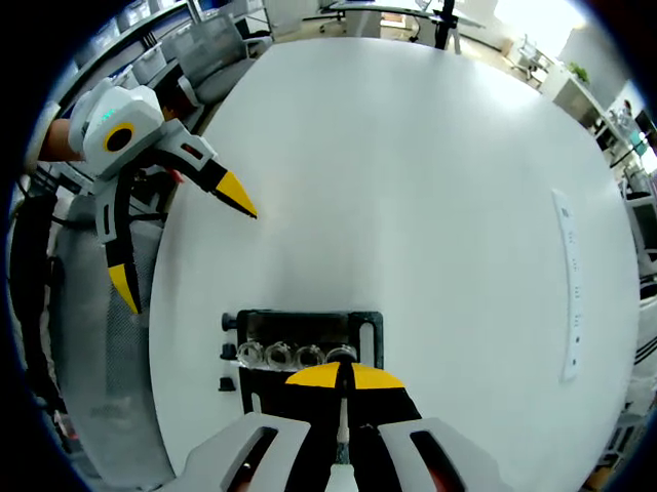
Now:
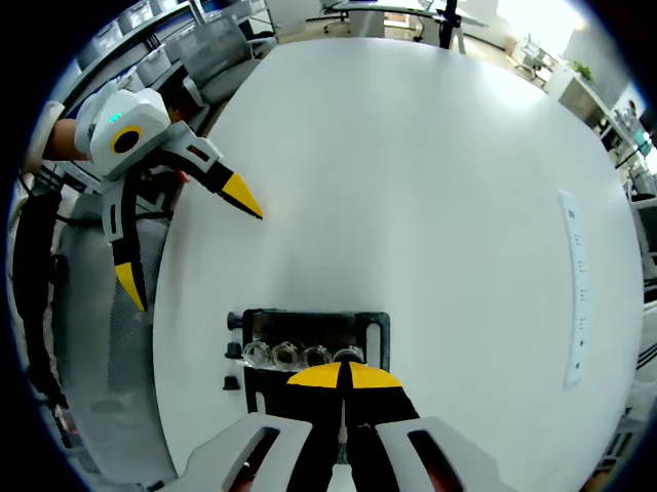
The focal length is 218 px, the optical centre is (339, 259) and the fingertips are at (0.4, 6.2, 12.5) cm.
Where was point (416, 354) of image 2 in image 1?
[410, 353]
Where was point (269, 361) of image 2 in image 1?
[263, 361]
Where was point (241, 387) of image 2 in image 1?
[236, 387]
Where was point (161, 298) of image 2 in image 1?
[156, 301]
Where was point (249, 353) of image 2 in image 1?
[244, 353]
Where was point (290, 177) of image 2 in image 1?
[284, 176]
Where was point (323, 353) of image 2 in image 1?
[316, 352]
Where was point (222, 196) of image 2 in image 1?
[216, 195]
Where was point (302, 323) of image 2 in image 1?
[295, 323]
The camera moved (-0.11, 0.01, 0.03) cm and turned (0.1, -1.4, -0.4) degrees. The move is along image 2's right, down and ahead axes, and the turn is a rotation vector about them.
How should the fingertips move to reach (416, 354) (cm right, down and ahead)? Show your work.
Match in image 1: (410, 353)
Lens distortion: too large to triangulate
Depth ≈ 17.8 cm
Right of the camera ≈ 7.0 cm
Down from the camera ≈ 8.7 cm
From the fingertips = (right, down, depth) - fingertips = (7.0, 8.7, 17.8) - (0.4, 6.2, 12.5) = (6.6, 2.5, 5.3) cm
Between the fingers? no
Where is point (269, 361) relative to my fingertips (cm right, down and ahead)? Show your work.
Match in image 1: (263, 361)
Lens distortion: too large to triangulate
Depth ≈ 14.1 cm
Right of the camera ≈ -5.1 cm
Down from the camera ≈ 7.4 cm
From the fingertips = (right, down, depth) - fingertips = (-5.1, 7.4, 14.1) - (0.4, 6.2, 12.5) = (-5.5, 1.2, 1.6) cm
Between the fingers? no
